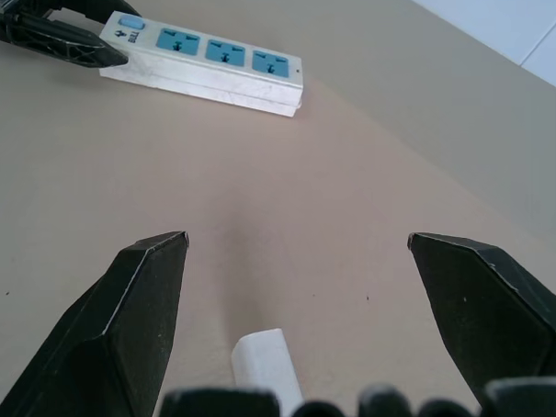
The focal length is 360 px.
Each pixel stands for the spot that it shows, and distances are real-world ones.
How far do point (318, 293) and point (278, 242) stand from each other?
0.05 meters

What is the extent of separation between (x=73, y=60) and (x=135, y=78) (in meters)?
0.05

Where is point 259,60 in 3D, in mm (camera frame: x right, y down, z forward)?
(-17, -135, 328)

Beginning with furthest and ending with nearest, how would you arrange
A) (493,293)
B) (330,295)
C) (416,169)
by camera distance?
(416,169) > (330,295) > (493,293)

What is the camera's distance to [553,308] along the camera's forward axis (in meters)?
0.06

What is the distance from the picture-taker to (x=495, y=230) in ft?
1.17

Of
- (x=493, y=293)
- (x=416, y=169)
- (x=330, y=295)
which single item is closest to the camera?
(x=493, y=293)

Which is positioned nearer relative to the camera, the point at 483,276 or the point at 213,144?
the point at 483,276

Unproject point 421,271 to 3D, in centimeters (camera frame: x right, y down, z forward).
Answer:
(3.9, 1.7, 9.9)

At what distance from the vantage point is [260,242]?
10.56 inches

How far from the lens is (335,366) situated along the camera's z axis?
0.741 feet

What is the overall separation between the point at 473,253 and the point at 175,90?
0.30 m

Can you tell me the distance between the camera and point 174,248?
92mm

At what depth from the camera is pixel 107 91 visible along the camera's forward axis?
31.4cm

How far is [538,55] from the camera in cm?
56.5

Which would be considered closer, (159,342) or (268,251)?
(159,342)

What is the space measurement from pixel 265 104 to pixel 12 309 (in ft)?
0.81

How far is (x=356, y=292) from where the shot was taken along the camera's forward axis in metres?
0.27

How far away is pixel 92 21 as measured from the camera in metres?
0.34

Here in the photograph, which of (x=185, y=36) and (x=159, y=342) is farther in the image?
(x=185, y=36)

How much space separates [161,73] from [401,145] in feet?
0.85

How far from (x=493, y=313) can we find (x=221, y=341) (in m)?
0.17

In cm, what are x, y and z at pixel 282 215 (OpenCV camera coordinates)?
(0.4, 0.6, 29.2)
